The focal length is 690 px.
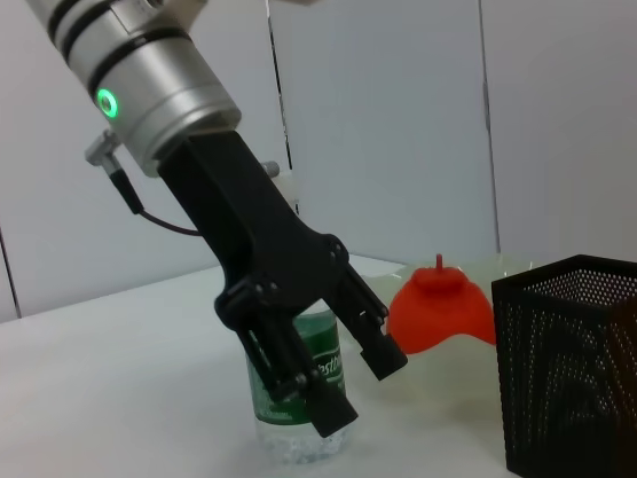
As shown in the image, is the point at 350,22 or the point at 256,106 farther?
the point at 256,106

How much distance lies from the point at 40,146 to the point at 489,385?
636mm

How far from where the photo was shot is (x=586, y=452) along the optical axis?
334mm

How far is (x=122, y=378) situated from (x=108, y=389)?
2.1 cm

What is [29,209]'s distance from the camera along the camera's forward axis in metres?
0.867

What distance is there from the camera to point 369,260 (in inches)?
35.80

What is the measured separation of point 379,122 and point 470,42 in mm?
177

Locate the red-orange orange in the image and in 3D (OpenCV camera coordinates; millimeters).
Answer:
(440, 306), at (94, 52, 532)

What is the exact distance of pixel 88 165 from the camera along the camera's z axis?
0.894 metres

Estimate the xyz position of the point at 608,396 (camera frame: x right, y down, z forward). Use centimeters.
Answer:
(13.4, 7.2, 32.0)

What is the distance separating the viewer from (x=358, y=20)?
825 mm

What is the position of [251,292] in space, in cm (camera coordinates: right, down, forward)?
(-3.1, 2.5, 32.4)

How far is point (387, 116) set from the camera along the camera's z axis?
0.825 meters

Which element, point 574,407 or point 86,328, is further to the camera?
point 86,328

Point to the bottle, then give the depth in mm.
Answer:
(297, 438), 435 mm

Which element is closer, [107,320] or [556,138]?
[556,138]

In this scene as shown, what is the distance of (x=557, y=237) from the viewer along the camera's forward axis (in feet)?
2.167

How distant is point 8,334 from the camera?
79.7cm

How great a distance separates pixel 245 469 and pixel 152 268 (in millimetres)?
566
